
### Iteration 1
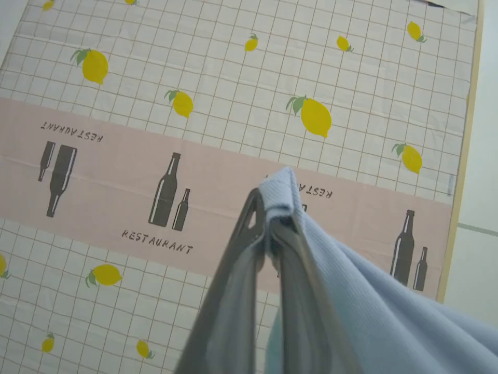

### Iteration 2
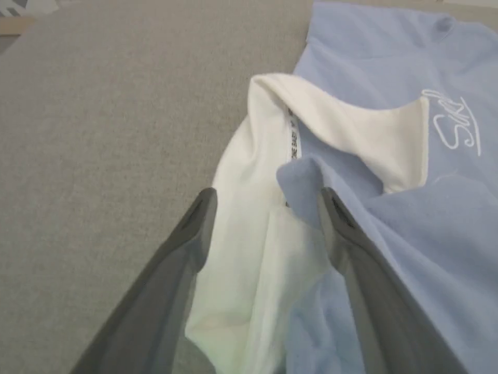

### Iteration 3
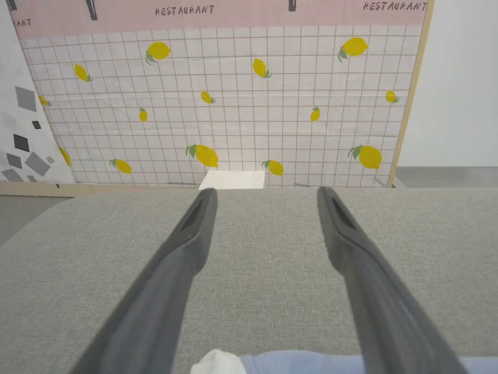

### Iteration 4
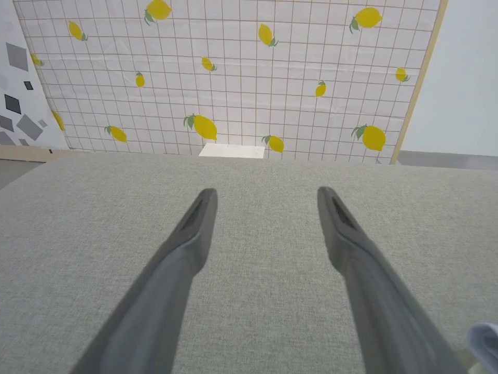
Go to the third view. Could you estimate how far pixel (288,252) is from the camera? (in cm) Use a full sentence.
Pixel (288,252) is at a depth of 29cm.

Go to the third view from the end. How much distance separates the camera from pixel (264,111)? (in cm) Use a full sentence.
Pixel (264,111) sits 18cm from the camera.

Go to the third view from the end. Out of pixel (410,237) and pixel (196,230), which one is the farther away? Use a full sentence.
Out of pixel (410,237) and pixel (196,230), the one further from the camera is pixel (410,237).

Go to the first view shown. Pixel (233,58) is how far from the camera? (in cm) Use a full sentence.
The distance between the lens and pixel (233,58) is 59cm.

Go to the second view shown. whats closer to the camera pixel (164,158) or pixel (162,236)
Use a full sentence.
Looking at pixel (164,158) and pixel (162,236), the camera sits closer to pixel (162,236).

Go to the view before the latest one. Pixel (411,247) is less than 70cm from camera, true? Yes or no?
Yes

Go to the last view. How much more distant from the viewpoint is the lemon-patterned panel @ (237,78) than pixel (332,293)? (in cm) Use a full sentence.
The extra depth of the lemon-patterned panel @ (237,78) over pixel (332,293) is 54cm.

